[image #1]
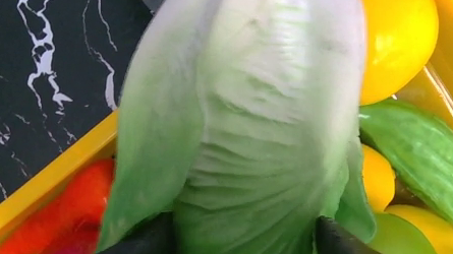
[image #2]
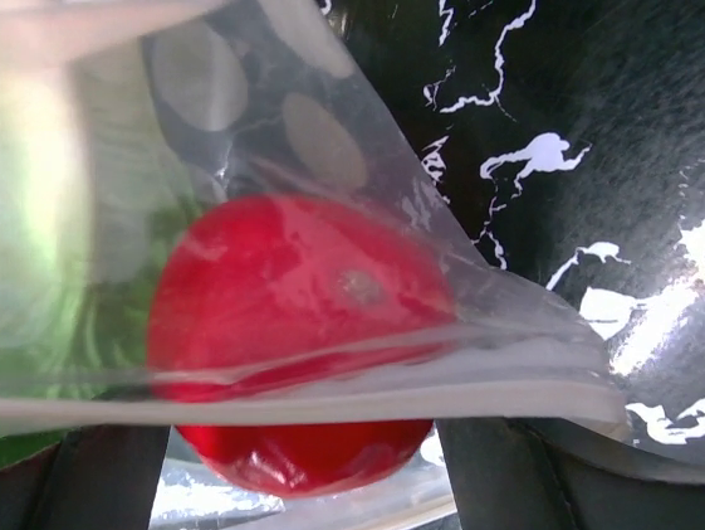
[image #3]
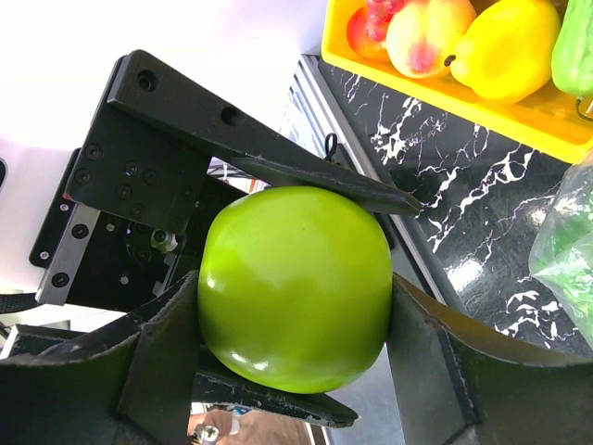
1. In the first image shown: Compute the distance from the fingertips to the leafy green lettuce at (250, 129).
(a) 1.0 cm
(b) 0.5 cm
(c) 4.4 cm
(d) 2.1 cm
c
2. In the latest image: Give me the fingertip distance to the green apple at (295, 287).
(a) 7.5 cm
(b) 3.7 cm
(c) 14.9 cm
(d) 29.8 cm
b
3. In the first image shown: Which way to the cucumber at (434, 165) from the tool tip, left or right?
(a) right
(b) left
a
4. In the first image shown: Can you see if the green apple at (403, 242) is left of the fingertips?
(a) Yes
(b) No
b
